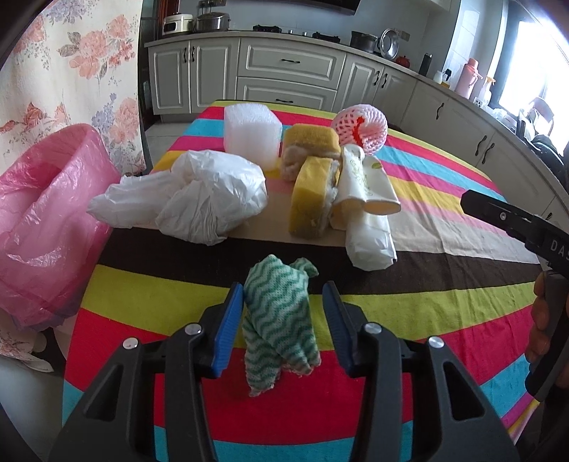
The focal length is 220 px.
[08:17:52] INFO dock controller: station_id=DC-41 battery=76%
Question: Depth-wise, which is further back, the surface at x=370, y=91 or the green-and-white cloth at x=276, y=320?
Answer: the surface at x=370, y=91

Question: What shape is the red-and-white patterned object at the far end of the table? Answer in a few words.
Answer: Roughly round, like a ball

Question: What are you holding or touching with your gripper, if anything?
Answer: The black fingers are at either side of a crumpled green-and-white cloth, but it isn't clear that they are touching it.

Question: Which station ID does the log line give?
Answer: The log line gives the station ID as DC-41.

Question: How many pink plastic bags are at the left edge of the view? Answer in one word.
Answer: One

